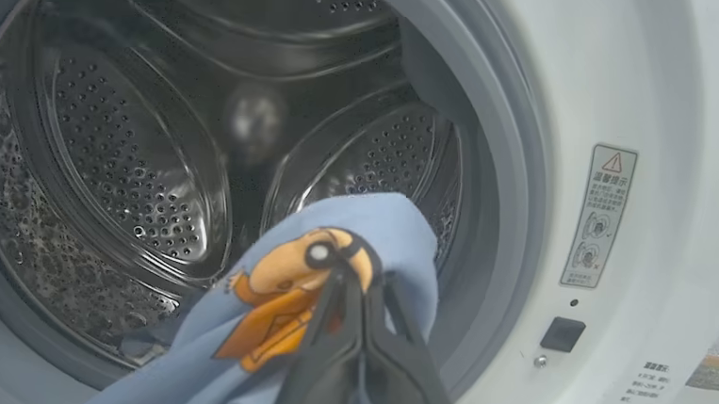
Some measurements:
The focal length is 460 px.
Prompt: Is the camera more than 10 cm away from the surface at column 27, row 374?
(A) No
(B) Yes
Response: (B) Yes

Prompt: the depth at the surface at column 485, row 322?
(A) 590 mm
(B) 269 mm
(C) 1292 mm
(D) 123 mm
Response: (B) 269 mm

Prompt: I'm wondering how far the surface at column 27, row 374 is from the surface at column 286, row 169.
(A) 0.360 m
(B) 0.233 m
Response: (A) 0.360 m

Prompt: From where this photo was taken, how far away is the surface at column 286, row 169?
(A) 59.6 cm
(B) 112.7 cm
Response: (A) 59.6 cm

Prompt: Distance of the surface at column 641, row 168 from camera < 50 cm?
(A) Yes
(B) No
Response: (A) Yes

